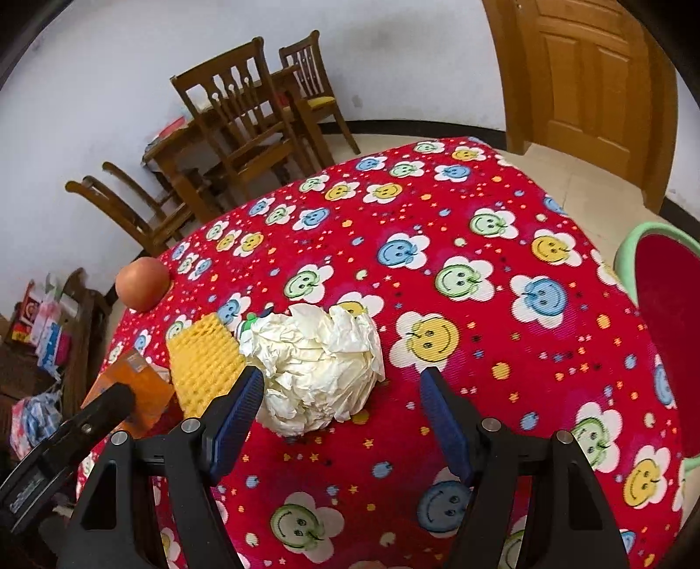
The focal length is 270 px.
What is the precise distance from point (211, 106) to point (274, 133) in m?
0.336

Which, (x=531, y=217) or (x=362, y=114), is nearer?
(x=531, y=217)

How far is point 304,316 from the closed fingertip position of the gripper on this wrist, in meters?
0.037

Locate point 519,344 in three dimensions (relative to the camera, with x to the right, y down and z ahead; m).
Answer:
(0.090, 0.023, 0.117)

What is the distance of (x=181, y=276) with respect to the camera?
11.62 inches

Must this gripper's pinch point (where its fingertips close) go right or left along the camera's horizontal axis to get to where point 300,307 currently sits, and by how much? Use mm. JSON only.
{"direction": "left", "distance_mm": 20}

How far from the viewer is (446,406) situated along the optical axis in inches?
3.20

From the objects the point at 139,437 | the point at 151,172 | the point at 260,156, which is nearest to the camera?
the point at 139,437

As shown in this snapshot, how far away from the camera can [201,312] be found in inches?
9.02

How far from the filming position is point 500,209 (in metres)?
0.179

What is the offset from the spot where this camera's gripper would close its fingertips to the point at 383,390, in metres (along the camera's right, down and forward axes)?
(0.019, 0.010, 0.003)

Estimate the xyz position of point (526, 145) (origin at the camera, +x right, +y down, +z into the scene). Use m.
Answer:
(1.047, -0.891, 1.105)

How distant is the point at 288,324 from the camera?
0.119 m

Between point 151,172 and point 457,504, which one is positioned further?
point 151,172

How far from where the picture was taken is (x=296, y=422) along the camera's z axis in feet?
0.372

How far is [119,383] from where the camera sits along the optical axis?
10.7 cm

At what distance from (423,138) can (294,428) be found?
6.162 ft

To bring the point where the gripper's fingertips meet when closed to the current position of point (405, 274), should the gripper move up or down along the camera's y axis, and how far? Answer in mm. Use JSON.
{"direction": "up", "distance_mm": 53}

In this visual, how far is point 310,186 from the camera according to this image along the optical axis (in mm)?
296

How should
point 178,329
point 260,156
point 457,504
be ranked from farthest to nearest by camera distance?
point 260,156, point 178,329, point 457,504

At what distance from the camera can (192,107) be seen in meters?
0.690

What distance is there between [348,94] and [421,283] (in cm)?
211.6

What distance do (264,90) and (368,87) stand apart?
3.223ft

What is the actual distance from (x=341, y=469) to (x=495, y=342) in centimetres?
10.1

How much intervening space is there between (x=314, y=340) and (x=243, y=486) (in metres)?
0.100

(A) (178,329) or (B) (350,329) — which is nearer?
(B) (350,329)

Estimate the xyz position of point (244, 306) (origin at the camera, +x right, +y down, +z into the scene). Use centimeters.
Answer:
(-8.0, 0.6, 20.9)
